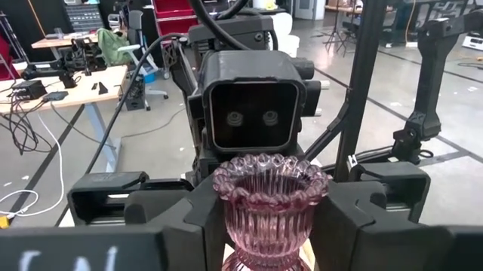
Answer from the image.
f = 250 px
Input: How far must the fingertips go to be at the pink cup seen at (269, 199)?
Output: 3.2 cm
